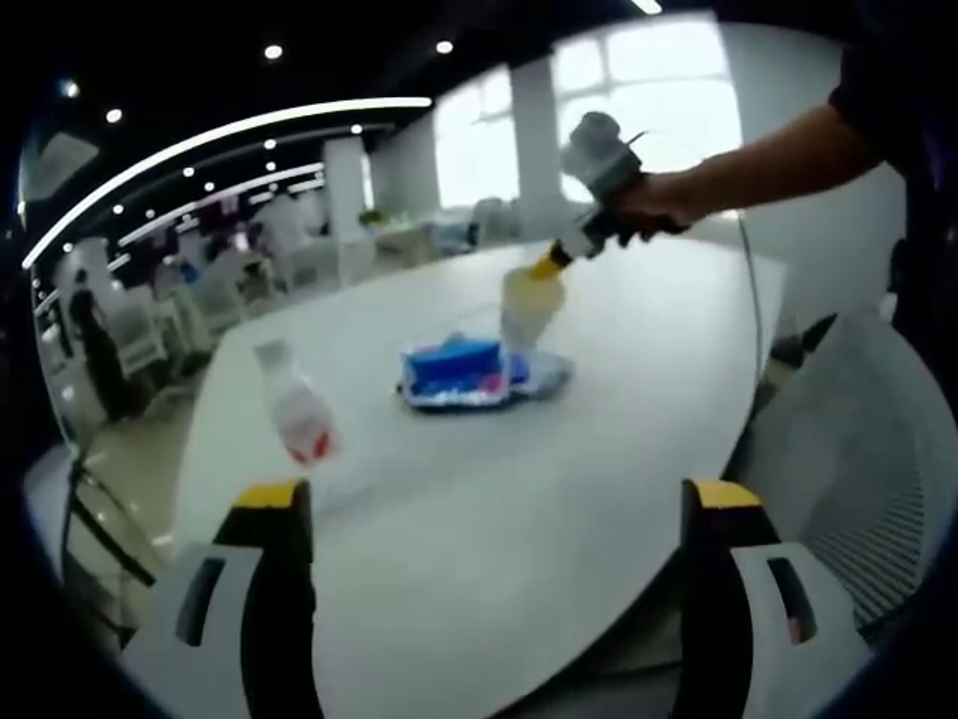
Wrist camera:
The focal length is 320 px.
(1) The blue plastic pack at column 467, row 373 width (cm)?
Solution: 8.8 cm
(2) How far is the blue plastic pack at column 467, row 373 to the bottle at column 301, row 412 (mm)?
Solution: 233 mm
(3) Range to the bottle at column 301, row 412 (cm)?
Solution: 22.6 cm
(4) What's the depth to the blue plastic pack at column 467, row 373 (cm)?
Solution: 42.2 cm
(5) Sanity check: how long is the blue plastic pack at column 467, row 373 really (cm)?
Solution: 24.1 cm
